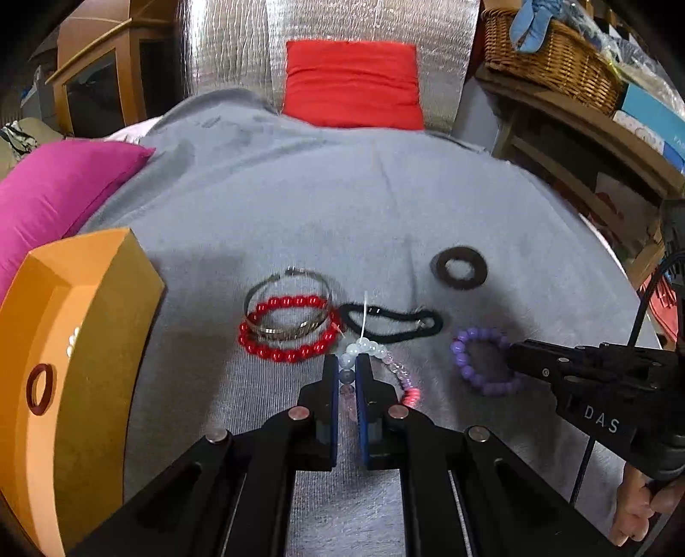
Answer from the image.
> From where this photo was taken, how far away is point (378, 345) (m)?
Approximately 0.163 meters
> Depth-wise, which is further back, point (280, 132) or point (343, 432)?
Point (280, 132)
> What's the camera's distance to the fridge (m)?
Not found
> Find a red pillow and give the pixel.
(353, 81)
